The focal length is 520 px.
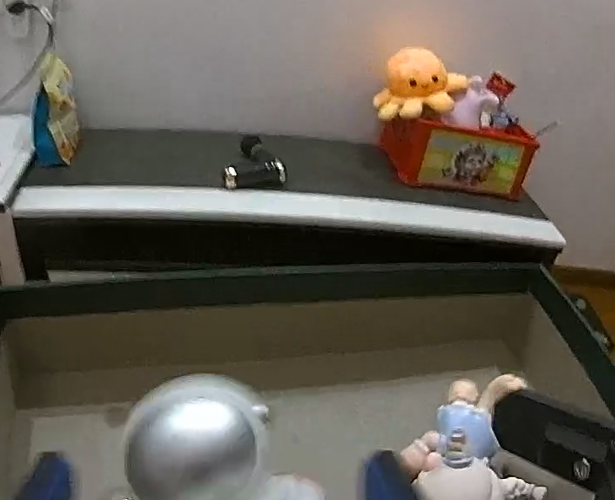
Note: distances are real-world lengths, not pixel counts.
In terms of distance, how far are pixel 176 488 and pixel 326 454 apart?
0.106 m

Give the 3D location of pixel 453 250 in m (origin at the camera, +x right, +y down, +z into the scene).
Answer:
(0.308, -0.006, 1.066)

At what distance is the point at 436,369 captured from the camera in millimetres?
267

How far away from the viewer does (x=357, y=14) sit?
111.7 cm

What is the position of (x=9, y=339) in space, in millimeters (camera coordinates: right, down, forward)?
(-125, 35, 191)

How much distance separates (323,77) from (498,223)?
1.698 feet

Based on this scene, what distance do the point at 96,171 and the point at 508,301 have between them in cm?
90.6

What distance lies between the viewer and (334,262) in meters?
1.035

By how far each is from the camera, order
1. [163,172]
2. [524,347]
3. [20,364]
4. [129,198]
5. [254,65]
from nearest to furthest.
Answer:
[20,364], [524,347], [129,198], [163,172], [254,65]

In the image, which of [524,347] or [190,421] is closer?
[190,421]

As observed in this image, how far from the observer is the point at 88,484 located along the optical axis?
179 mm

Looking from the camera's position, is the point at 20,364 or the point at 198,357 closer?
the point at 20,364

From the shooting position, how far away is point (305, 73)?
1181 mm

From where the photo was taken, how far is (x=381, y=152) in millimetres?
1260

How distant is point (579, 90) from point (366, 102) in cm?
65.2

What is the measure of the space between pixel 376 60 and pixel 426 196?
35.3cm

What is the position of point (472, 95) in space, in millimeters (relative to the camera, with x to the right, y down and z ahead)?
(373, -346, 1086)

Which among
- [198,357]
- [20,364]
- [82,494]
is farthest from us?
[198,357]

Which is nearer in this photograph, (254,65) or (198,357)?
(198,357)

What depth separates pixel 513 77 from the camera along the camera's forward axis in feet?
4.148

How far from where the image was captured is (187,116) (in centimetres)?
118.6

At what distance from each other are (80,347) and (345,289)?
0.123m

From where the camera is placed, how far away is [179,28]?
1.062 metres
